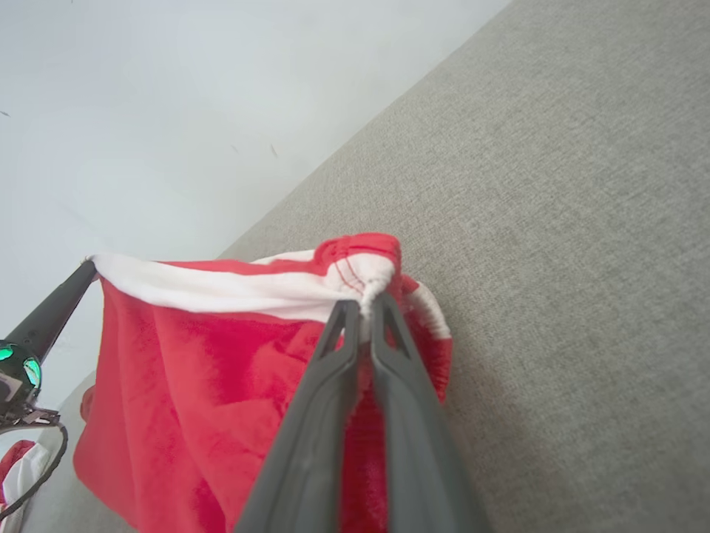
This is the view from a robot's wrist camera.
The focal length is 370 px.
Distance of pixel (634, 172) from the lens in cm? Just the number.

12.1

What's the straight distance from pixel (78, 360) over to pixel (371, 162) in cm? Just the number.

78.7

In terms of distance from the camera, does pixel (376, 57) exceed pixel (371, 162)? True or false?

True.

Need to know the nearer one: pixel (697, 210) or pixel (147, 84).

pixel (697, 210)

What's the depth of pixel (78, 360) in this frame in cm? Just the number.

73.6

